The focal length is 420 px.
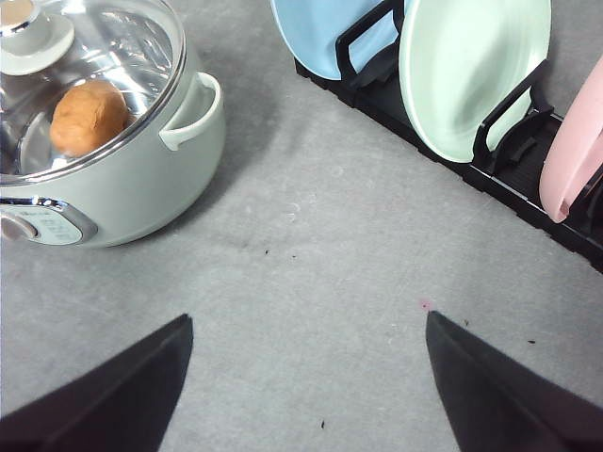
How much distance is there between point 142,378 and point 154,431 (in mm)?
17

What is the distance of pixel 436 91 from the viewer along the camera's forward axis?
0.395m

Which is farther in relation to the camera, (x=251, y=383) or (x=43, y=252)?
(x=43, y=252)

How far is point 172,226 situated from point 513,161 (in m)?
0.357

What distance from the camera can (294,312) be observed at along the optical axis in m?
0.393

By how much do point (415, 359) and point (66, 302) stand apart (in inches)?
13.36

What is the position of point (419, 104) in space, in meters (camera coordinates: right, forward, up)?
(0.095, 0.368, 0.104)

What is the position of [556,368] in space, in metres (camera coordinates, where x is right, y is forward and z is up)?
(0.202, 0.351, -0.118)

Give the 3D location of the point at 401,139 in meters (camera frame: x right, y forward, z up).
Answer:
(0.102, 0.474, 0.095)

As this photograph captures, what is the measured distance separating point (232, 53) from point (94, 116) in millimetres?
227

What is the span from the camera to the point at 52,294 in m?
0.432

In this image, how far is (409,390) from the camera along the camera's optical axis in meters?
0.355

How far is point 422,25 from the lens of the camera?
1.156 ft

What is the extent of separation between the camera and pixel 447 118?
41.1cm

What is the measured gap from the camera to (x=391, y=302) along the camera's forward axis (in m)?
0.390

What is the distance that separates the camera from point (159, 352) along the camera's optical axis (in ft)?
0.328

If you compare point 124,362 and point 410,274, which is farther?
point 410,274

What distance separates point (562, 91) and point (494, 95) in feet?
0.336

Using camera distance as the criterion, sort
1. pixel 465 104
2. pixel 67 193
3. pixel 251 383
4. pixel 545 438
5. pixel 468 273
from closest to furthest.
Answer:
pixel 545 438 → pixel 67 193 → pixel 251 383 → pixel 468 273 → pixel 465 104

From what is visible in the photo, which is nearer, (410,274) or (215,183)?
(410,274)

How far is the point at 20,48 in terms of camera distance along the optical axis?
338 millimetres

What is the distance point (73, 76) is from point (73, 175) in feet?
0.703

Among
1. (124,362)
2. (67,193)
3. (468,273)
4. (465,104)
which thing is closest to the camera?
(124,362)
